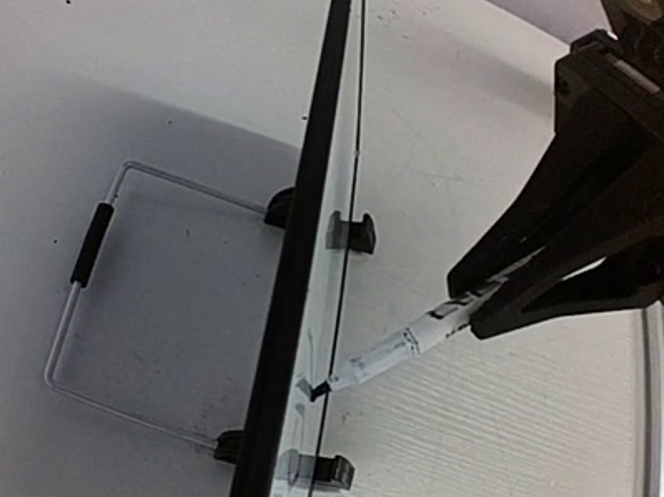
Which sits in front relative to the camera, point (500,321) or point (39,37)? Format: JSON
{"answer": "point (500,321)"}
Which sits in front relative to the camera, point (375,4) or point (90,364)? Format: JSON
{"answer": "point (90,364)"}
Which sits in front relative to the camera, point (152,59) or point (588,305)? Format: JSON
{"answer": "point (588,305)"}
What is the depth value of point (450,368)? [centimeters] Format: JSON
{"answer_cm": 35.8}
